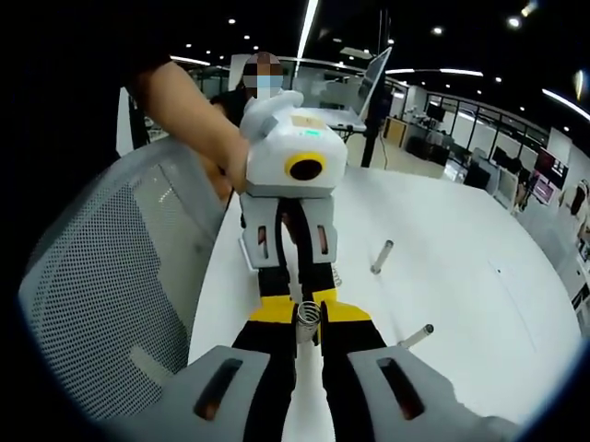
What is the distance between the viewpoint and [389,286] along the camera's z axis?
0.248 m

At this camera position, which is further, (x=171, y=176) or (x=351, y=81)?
(x=351, y=81)

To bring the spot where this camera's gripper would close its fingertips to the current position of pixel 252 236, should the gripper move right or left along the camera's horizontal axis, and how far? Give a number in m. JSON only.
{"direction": "left", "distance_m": 0.043}

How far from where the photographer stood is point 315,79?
14.618 ft

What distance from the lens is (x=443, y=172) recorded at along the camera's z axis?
3.685 m

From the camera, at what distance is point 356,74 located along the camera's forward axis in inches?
172.76

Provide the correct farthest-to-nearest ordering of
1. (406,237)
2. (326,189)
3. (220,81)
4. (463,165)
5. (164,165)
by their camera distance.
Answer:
(220,81) > (463,165) > (406,237) > (164,165) > (326,189)

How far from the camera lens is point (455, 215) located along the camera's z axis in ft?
1.496

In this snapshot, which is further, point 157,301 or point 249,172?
point 157,301

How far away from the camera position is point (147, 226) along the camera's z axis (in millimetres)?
174

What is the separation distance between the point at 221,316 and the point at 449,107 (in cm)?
672.4

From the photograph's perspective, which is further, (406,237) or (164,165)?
(406,237)

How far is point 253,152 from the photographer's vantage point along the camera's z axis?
132 millimetres

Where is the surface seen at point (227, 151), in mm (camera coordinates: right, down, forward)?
(-80, -70, 187)

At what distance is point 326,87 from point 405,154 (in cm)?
280.0

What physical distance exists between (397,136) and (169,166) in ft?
17.611

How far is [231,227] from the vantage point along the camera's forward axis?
1.041ft

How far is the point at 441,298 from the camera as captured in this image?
8.93 inches

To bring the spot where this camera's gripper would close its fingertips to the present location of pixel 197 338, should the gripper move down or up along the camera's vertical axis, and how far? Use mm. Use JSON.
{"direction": "down", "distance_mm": 70}

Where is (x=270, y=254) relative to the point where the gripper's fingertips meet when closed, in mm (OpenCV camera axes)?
(-29, -33, 21)

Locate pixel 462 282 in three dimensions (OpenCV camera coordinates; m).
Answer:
(0.289, 0.118, 0.252)

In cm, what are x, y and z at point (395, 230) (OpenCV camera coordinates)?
(18.3, 2.6, 35.8)

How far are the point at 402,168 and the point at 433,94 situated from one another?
3981 mm

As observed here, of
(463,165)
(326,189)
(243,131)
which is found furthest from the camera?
(463,165)

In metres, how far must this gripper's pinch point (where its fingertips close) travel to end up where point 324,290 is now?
0.029

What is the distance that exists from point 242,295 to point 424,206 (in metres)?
0.493

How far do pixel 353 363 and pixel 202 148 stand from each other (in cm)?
24.1
